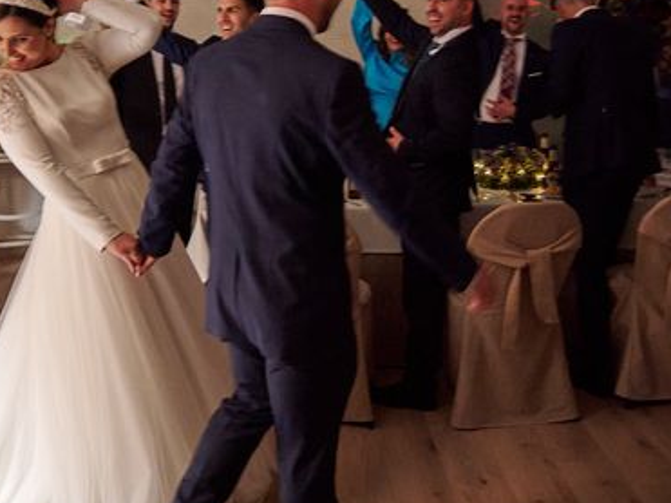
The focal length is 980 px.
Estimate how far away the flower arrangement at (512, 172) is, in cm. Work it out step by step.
Edges: (473, 164), (550, 169)
True span ≈ 32.6 cm
Apparent span = √((550 − 473)² + (169 − 164)²) = 77 px
Depth = focal length × true span / apparent span = 980 × 32.6 / 77 = 414.9 cm
